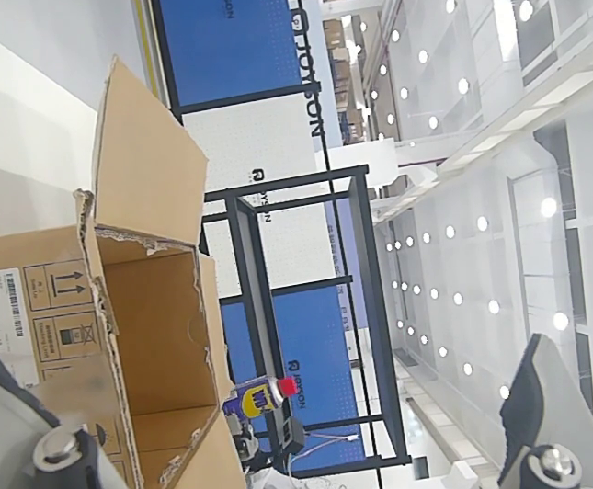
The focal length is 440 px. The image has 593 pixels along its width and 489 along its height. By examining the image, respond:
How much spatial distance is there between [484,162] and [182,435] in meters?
6.289

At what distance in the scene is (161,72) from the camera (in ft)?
11.147

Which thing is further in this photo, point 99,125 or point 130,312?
point 130,312

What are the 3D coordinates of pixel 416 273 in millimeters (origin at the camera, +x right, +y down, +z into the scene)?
(1857, 444, 6807)

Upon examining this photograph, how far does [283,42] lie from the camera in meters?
3.353

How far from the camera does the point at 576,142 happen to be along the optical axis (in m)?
4.936

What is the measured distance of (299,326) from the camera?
326.8 centimetres

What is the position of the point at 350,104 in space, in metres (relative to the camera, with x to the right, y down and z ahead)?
(0.755, -1.915, 6.432)

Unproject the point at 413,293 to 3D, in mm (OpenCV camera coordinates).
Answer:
(1823, 759, 6798)

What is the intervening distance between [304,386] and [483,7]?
4.507 m

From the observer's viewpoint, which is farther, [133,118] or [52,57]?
[52,57]

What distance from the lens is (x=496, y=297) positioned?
19.104ft

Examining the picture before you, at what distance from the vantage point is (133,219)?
0.402m

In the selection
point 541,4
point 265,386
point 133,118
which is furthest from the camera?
point 541,4

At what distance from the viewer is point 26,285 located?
0.321 metres

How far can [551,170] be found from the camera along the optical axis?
5154 millimetres

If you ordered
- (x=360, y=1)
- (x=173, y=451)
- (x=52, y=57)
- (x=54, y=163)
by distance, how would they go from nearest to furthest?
(x=173, y=451) → (x=54, y=163) → (x=52, y=57) → (x=360, y=1)

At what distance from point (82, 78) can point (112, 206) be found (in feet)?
7.273

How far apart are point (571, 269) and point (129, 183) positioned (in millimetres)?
5596

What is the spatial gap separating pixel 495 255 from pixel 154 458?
20.136ft

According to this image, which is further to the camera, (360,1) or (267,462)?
(360,1)

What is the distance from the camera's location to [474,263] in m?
6.138

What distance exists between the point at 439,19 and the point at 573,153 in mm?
2376
